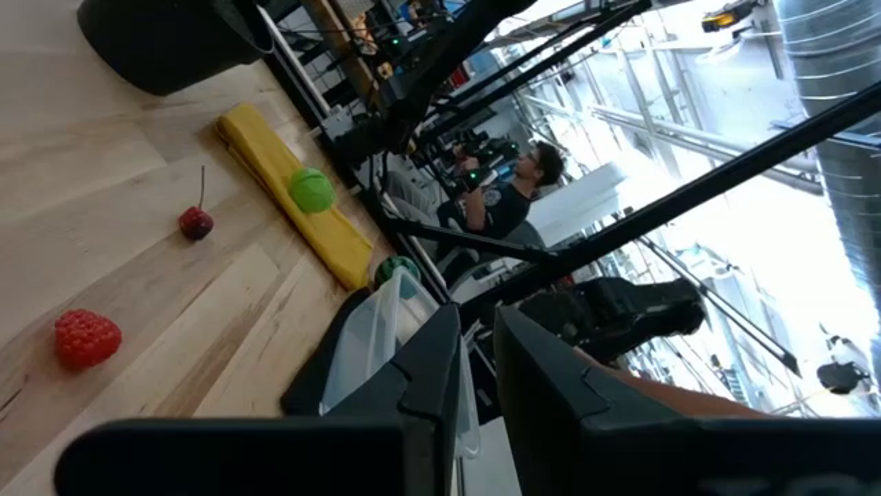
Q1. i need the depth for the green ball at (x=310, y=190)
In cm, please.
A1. 49.5cm

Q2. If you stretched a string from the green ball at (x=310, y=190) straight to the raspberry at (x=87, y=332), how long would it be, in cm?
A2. 31.0cm

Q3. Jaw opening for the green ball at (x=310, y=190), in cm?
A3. 4.5cm

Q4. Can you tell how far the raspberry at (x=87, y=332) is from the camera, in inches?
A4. 8.0in

